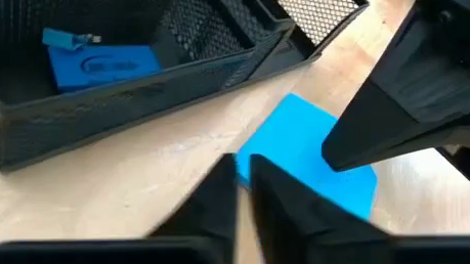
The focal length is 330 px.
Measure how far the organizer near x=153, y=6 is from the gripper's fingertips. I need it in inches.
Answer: 3.7 in
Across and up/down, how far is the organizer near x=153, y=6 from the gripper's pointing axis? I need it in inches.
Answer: 1.5 in to the left, then 1.8 in up
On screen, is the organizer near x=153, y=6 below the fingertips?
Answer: no
